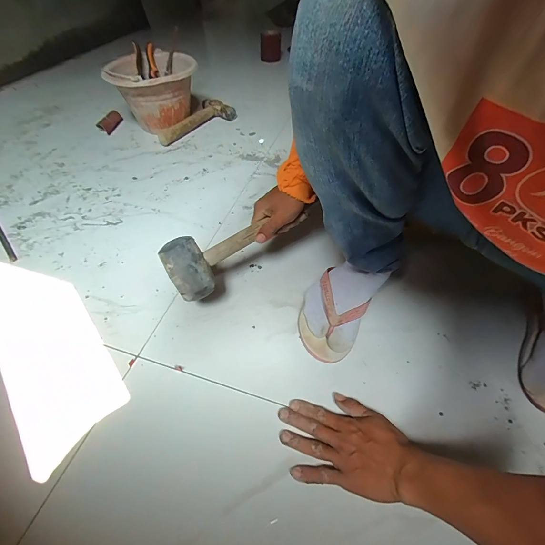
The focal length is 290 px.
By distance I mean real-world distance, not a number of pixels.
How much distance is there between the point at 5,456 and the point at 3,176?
75.5 centimetres

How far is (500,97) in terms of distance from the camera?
0.538 feet

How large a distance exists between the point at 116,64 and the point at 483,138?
3.551ft

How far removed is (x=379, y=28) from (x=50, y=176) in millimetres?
906

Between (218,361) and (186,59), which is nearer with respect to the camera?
(218,361)

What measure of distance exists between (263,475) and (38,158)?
101.2cm

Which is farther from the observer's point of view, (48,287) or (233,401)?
(48,287)

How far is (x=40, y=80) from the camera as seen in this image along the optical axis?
4.516 ft

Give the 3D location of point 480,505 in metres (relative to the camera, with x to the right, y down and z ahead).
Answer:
(0.163, 0.182, 0.226)

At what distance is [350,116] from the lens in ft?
0.705

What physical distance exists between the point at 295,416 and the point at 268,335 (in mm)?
132

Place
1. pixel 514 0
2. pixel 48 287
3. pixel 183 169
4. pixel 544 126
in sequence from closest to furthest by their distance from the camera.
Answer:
pixel 514 0 < pixel 544 126 < pixel 48 287 < pixel 183 169

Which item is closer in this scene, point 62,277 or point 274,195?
point 274,195

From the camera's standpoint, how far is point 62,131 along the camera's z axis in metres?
0.969

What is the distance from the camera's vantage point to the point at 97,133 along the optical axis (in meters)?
0.956

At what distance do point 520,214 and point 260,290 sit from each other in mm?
390

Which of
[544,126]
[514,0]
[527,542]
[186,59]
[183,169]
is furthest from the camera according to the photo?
[186,59]

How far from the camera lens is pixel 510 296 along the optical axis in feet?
1.683

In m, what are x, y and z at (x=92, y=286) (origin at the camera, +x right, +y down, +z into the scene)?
(-0.336, 0.025, 0.538)

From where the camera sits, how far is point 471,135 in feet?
0.612

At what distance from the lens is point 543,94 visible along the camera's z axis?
0.498 feet

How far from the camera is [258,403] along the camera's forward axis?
0.412 meters

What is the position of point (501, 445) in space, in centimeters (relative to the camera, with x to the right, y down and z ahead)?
(29.9, 22.5, 37.8)
